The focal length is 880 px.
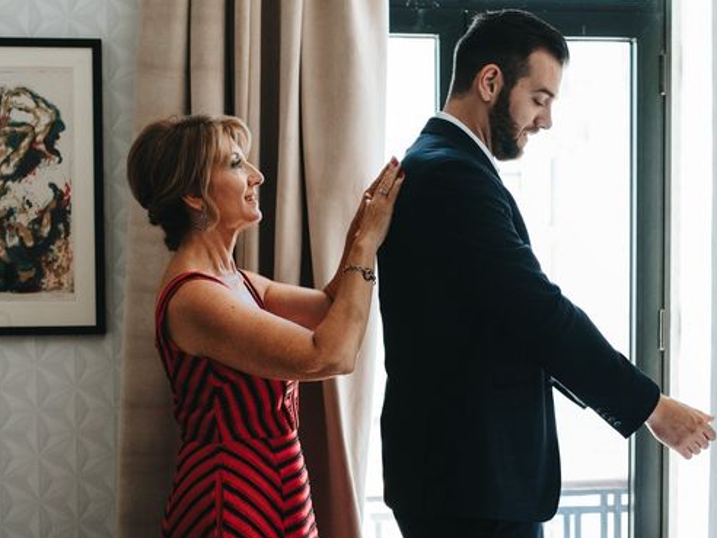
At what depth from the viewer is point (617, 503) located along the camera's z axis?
2367 mm

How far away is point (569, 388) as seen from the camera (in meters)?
1.37

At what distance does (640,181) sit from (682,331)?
1.35ft

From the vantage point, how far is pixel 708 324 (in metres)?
2.15

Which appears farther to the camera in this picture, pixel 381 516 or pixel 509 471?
pixel 381 516

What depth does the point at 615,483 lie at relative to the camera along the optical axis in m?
2.37

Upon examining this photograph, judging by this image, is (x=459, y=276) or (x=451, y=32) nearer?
(x=459, y=276)

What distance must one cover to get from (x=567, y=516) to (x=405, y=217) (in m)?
1.31

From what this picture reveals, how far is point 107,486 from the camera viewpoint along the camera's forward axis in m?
2.11

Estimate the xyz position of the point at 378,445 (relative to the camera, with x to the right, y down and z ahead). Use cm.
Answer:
(5, 46, 231)

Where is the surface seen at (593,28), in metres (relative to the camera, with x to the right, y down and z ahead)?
(0.62, -0.63, 2.27)

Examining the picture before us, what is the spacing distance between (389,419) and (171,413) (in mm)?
704

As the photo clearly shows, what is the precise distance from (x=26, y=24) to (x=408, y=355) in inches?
50.4

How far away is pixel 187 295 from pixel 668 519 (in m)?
1.57

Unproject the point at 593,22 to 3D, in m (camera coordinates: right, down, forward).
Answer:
(0.62, -0.65, 2.27)

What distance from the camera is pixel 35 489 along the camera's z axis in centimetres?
210

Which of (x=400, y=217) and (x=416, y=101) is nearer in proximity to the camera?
(x=400, y=217)

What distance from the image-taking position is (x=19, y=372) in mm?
2092

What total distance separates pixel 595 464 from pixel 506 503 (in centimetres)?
110

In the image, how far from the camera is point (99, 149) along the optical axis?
2066 millimetres

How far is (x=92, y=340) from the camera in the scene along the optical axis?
211 cm
